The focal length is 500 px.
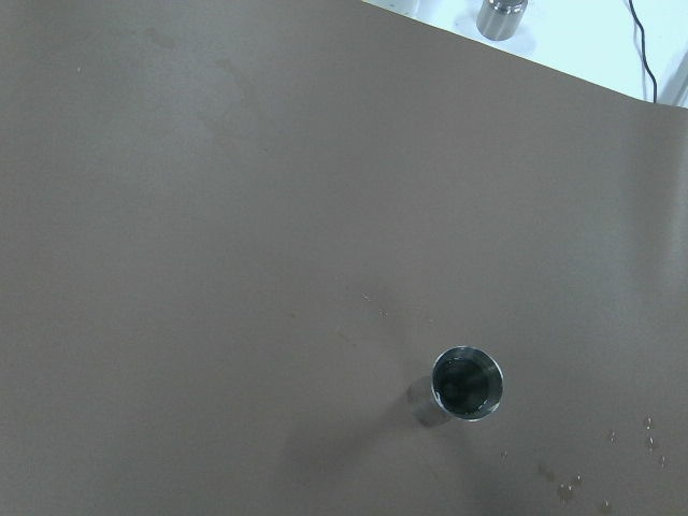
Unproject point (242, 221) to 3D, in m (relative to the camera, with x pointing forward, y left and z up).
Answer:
(0.479, 0.098, 0.037)

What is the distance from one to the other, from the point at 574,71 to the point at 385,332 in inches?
19.52

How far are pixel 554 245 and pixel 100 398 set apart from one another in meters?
0.432

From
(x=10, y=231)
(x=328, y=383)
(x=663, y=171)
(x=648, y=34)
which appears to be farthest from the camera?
(x=648, y=34)

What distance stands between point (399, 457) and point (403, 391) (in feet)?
0.173

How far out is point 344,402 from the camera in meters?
0.425

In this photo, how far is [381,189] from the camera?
498 millimetres

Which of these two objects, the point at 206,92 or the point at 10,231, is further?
the point at 206,92

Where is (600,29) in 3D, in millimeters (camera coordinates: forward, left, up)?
(720, -370, 335)

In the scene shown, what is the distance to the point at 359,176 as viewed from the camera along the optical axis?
50.2 cm

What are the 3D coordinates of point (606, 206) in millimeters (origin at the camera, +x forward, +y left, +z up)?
(501, -263, 54)

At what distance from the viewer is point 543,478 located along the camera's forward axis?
0.410 m

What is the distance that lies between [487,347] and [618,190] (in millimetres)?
221

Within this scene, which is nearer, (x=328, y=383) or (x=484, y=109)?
(x=328, y=383)

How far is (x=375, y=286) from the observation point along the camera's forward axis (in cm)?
46.2

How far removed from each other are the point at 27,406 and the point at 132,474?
107 millimetres

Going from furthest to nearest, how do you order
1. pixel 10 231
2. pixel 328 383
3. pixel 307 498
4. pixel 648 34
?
pixel 648 34 → pixel 10 231 → pixel 328 383 → pixel 307 498

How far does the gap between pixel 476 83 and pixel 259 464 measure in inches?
17.42

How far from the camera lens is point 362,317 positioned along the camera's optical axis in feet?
1.481

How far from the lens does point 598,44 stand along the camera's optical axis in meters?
0.710

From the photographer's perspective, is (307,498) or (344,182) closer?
(307,498)

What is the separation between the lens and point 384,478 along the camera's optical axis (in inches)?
15.94

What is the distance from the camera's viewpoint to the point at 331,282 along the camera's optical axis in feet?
1.516
